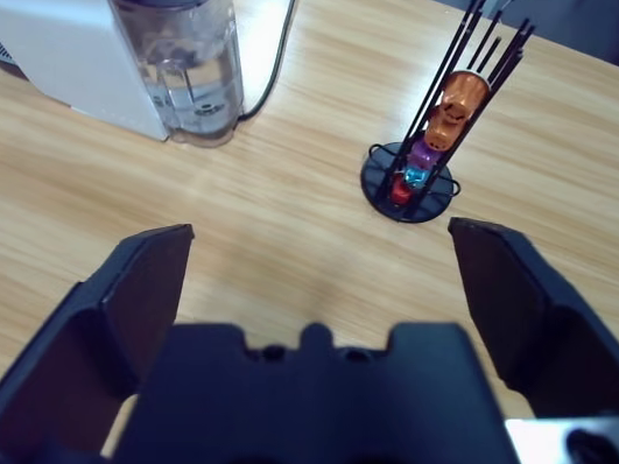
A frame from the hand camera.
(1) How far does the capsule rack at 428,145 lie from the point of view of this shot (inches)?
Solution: 11.8
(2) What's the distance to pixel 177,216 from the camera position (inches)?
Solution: 14.8
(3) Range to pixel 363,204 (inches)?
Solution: 15.8
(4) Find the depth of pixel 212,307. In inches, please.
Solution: 13.4
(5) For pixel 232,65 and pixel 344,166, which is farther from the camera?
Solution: pixel 344,166
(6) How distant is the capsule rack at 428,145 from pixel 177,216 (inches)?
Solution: 10.3
